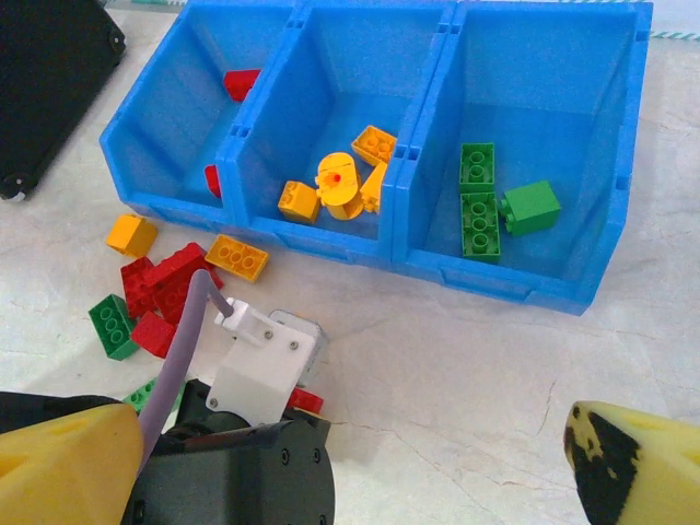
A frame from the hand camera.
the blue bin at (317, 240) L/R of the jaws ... left
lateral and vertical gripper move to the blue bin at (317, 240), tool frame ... left: 0.027 m, down: 0.078 m
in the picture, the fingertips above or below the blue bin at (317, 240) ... below
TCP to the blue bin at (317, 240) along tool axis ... 0.285 m
